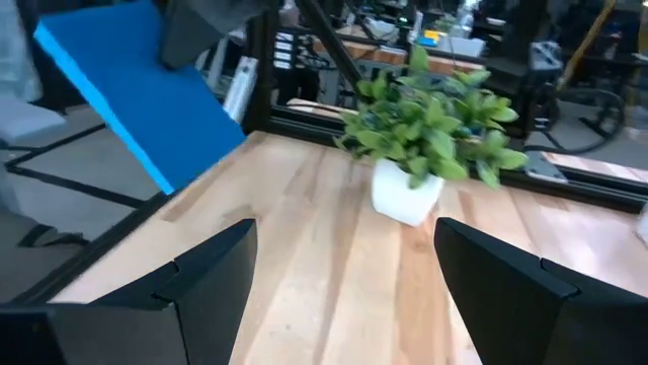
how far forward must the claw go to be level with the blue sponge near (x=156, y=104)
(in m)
0.088
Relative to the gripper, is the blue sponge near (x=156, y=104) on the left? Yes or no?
yes
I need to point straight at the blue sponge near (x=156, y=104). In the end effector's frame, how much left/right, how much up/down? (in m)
0.103 left, 0.030 up
